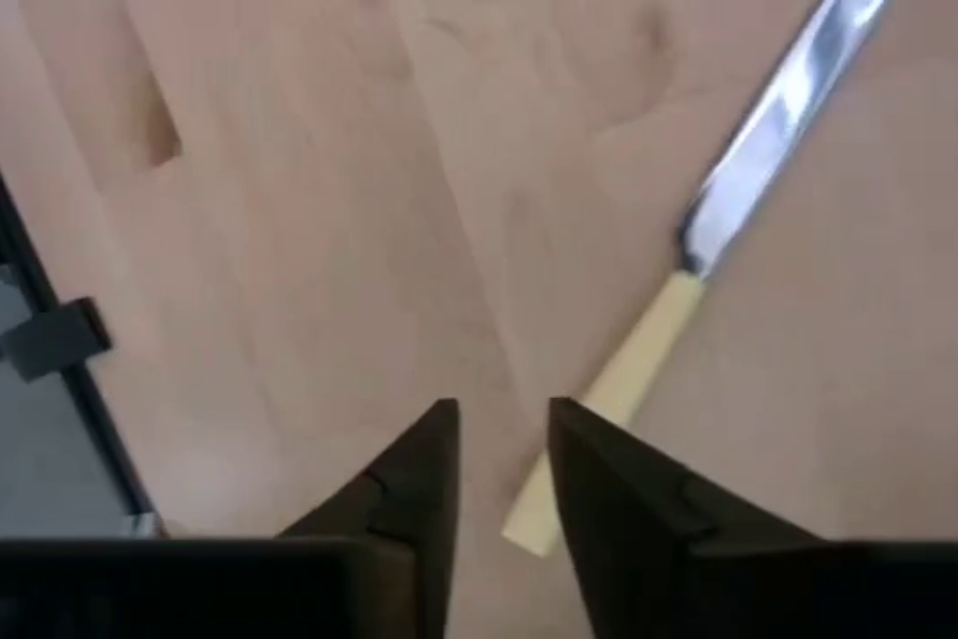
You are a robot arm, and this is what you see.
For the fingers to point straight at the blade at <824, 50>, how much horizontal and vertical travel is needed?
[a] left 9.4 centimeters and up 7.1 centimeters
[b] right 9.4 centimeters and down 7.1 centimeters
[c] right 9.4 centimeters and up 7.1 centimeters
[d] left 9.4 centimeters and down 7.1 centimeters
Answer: c
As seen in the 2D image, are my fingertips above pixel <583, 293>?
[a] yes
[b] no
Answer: b
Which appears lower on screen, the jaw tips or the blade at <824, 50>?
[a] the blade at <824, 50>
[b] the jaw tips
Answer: b
